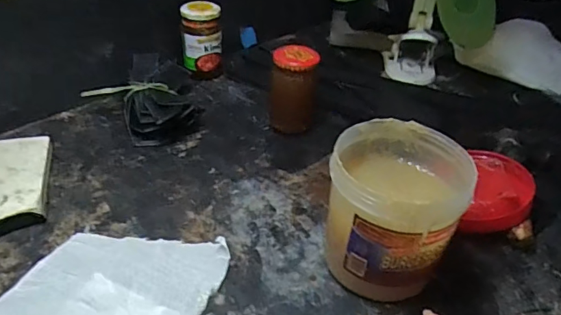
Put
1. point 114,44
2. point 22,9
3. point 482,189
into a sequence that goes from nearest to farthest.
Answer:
point 482,189
point 22,9
point 114,44

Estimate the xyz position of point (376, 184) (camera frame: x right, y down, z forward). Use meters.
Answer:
(0.088, 0.025, 0.430)

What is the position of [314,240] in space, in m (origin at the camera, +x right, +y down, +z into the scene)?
(0.036, 0.086, 0.488)

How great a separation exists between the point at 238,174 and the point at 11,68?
1.062 ft

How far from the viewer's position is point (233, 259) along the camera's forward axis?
46.0 centimetres

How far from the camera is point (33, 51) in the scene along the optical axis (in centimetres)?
61.4

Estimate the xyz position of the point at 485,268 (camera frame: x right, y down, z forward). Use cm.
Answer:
(20.7, 11.3, 47.4)

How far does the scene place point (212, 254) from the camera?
456 millimetres

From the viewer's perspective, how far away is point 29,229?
18.85 inches

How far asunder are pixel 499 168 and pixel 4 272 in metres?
0.52

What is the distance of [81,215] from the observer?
49.9 centimetres

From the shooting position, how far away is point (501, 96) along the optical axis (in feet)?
2.42

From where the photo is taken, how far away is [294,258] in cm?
46.9

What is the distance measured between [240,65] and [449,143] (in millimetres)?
438

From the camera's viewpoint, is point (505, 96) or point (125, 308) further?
point (505, 96)

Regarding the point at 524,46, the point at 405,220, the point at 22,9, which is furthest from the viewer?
the point at 524,46

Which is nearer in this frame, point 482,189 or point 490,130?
point 482,189

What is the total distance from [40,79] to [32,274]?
0.30m

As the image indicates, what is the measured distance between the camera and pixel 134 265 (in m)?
0.45

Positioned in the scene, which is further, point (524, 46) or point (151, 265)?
point (524, 46)

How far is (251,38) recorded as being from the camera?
2.779 feet

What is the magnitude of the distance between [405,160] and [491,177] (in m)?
0.12

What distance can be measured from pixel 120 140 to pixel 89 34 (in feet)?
0.59
